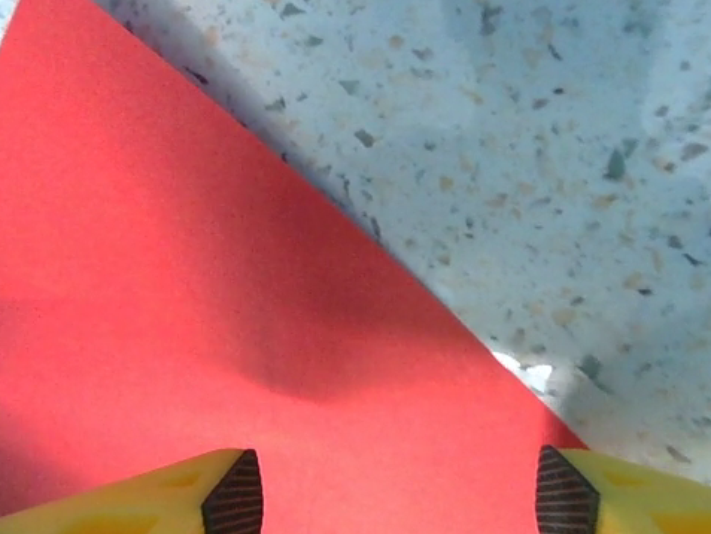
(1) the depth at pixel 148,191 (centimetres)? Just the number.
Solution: 9.3
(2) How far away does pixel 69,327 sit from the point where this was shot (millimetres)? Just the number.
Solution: 110
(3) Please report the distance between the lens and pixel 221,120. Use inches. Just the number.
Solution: 3.5
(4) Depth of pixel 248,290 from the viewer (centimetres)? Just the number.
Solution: 9.4
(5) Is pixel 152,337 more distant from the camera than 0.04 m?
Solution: yes
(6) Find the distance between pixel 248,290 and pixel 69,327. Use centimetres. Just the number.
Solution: 3.9
